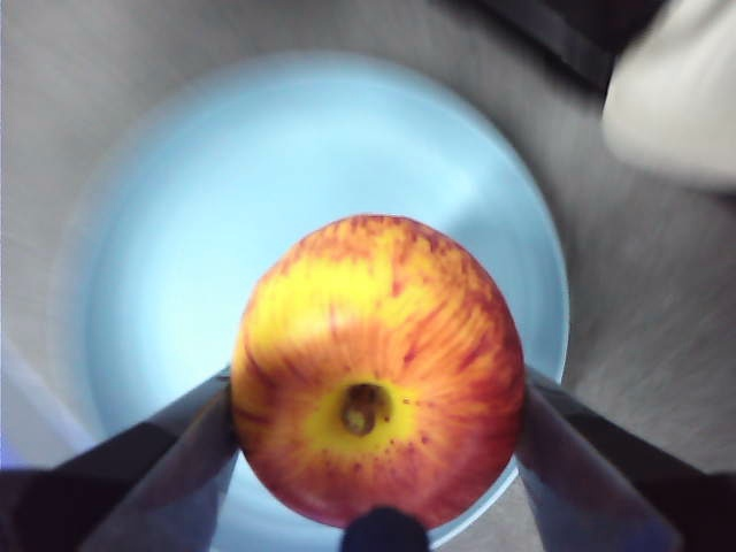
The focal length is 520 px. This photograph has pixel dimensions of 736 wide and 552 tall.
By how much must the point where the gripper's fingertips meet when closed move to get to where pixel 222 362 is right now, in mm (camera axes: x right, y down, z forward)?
(-67, 13, 92)

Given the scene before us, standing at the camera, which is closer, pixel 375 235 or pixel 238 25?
pixel 375 235

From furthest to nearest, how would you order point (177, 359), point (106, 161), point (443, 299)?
point (106, 161)
point (177, 359)
point (443, 299)

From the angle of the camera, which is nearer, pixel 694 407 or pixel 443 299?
pixel 443 299

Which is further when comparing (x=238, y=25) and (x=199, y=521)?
(x=238, y=25)

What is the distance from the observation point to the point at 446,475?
101 millimetres

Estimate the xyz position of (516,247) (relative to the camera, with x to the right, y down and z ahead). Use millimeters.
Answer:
(55, -11, 205)

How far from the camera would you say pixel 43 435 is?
0.241 metres

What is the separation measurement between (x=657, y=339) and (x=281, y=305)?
167mm

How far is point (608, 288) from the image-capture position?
208 mm

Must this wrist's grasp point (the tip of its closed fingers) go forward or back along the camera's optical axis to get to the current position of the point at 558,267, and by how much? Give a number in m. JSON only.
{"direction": "forward", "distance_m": 0.066}

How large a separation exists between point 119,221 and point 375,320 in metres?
0.178

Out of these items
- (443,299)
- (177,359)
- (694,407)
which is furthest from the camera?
(177,359)

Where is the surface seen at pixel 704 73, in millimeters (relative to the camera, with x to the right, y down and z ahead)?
(108, -67, 172)

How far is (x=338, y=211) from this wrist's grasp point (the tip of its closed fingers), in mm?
104

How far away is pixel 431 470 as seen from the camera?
101mm

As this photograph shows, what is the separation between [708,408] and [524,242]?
9.4 centimetres

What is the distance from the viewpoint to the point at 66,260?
0.247 m

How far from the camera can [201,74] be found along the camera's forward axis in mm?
246

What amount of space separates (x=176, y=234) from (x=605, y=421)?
7.62 inches

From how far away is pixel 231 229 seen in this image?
0.229m

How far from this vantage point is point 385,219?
105mm

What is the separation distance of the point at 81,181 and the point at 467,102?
0.185 metres

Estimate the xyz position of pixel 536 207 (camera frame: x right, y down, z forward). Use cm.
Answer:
(6.1, -2.6, 19.8)

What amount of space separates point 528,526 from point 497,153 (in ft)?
0.480

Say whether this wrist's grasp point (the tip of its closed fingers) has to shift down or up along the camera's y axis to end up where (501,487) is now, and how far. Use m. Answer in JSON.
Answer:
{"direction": "down", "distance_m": 0.058}

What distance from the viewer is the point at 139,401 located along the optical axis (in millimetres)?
224
